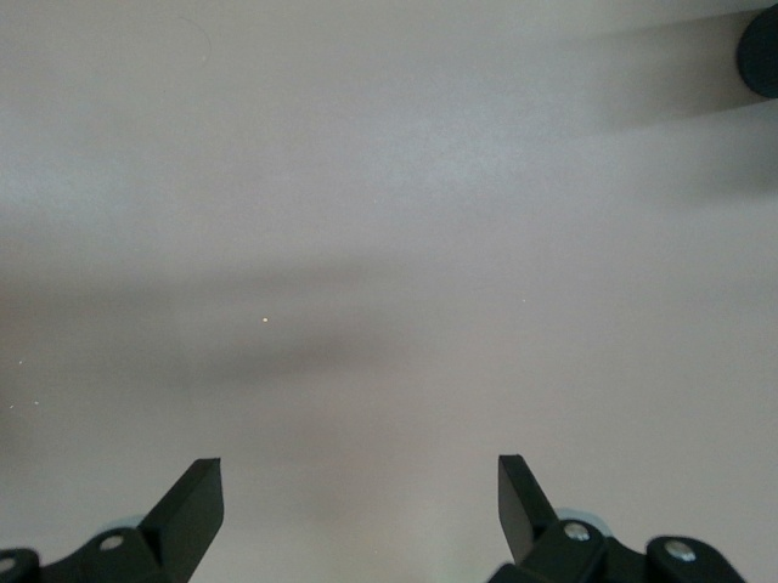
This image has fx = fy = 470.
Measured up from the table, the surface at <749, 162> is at 0.0 cm.
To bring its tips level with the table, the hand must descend 40.5 cm.
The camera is 55.5 cm above the table.
